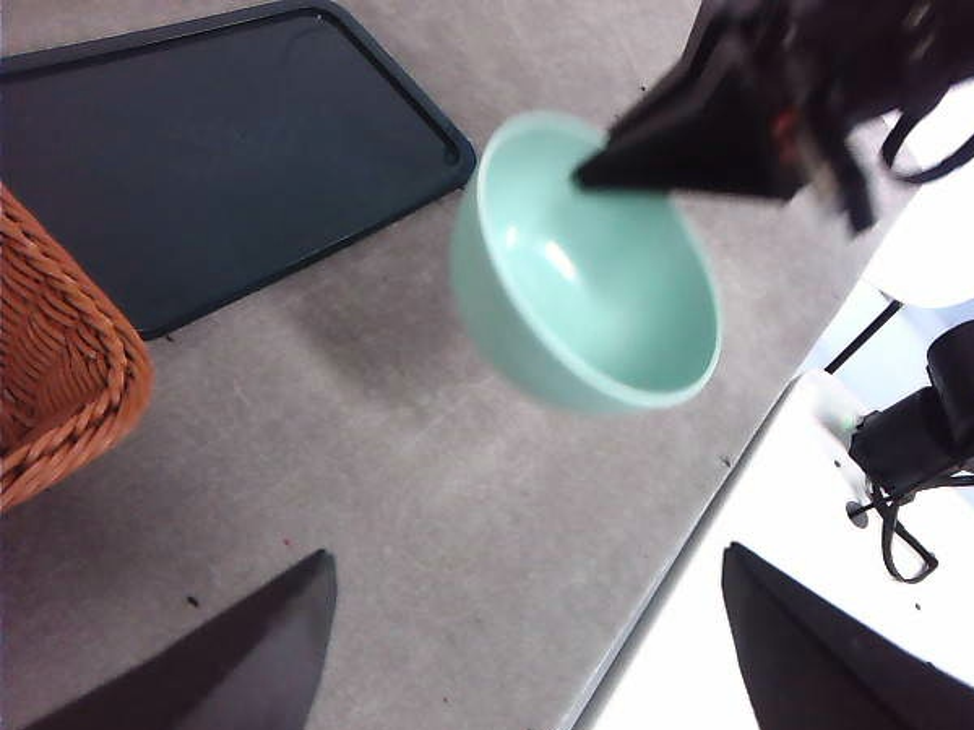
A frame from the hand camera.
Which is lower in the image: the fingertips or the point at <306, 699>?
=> the point at <306, 699>
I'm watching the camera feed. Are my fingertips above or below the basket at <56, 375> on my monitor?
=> below
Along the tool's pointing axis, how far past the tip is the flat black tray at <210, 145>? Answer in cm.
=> 31.5 cm
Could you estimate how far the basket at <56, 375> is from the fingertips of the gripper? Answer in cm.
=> 23.9 cm
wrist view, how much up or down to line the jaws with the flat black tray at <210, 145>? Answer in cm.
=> 5.5 cm up
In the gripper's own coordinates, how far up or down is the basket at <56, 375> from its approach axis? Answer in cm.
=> 2.1 cm down
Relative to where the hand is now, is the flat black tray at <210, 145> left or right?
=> left
